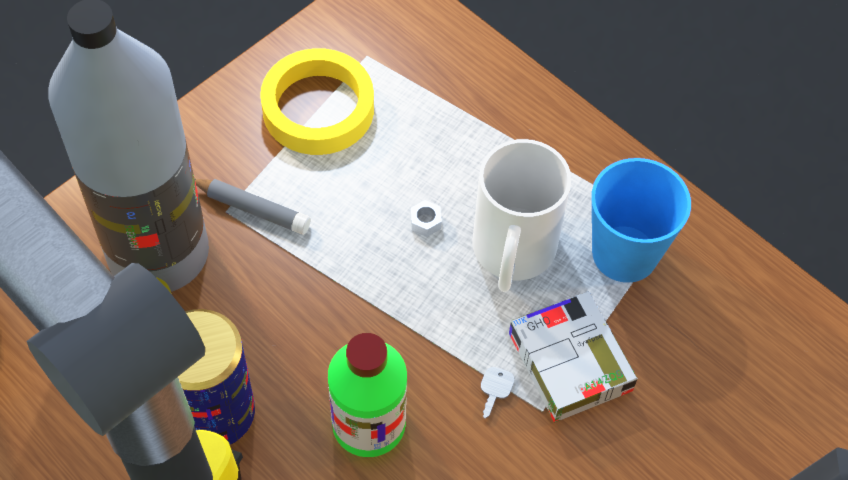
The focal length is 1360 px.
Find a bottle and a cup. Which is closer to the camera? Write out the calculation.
Bottle: at (368, 396), depth ≈ 100.1 cm
Cup: at (637, 213), depth ≈ 117.7 cm
Depths: 100.1 < 117.7
Closer to the camera: bottle
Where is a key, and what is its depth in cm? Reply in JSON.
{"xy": [496, 386], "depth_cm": 111.4}
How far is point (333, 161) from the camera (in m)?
1.226
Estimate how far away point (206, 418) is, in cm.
102.9
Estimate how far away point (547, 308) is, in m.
1.126
